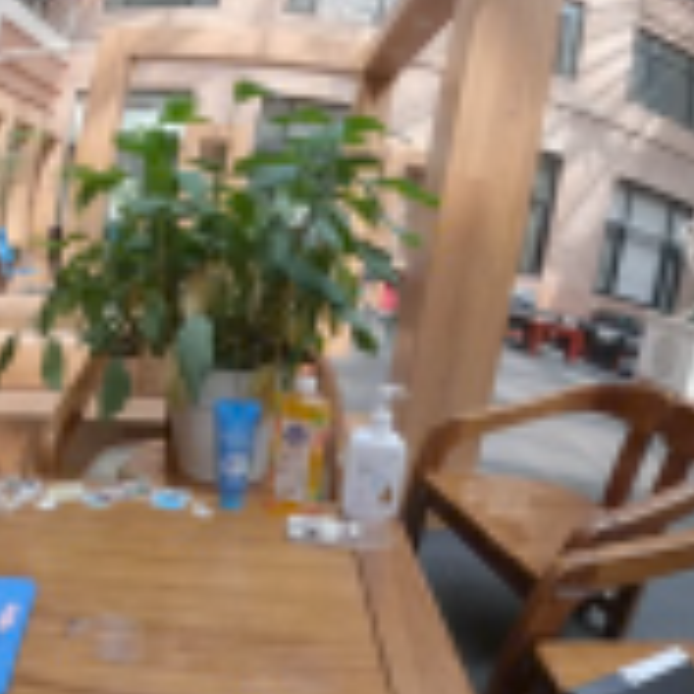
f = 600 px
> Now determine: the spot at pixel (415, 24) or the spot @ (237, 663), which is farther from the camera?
the spot at pixel (415, 24)
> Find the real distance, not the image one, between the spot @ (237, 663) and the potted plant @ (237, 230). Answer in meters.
~1.06 m
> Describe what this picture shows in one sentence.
A leafy green plant in a pale pot stands behind a wooden tabletop holding a blue tube, a bottle of yellow-orange liquid and a white pump bottle, with a wooden chair and a building in the background.
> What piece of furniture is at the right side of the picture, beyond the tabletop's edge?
a wooden armchair
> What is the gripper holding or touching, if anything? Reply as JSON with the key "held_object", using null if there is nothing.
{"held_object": null}
